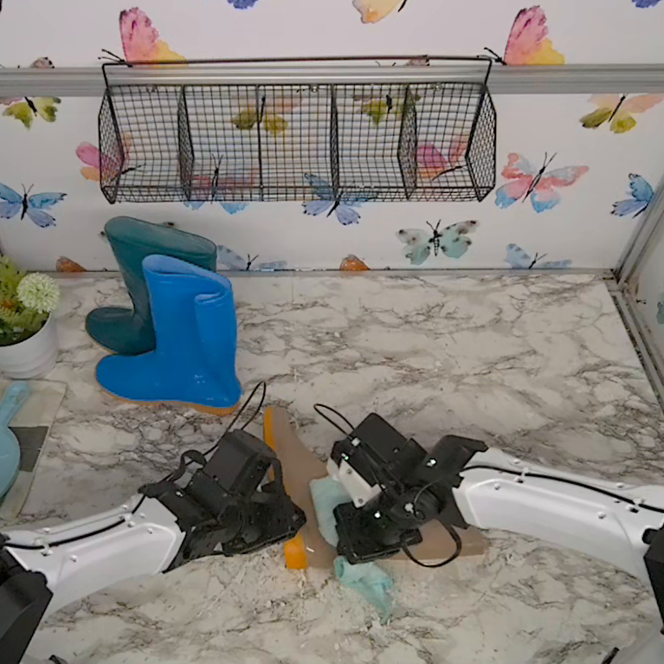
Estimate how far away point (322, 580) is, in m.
0.88
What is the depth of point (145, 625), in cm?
83.9
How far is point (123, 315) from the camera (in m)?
1.06
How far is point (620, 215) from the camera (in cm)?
117.5
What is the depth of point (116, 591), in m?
0.87
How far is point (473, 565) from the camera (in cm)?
88.4
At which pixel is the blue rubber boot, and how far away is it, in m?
(193, 312), 0.850 m
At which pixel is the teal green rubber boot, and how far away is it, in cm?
(119, 330), 108.9 cm
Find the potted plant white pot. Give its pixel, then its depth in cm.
(13, 329), 102.8 cm
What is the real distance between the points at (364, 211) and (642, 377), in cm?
54.8
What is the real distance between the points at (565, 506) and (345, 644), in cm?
41.7
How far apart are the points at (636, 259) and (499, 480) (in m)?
0.83
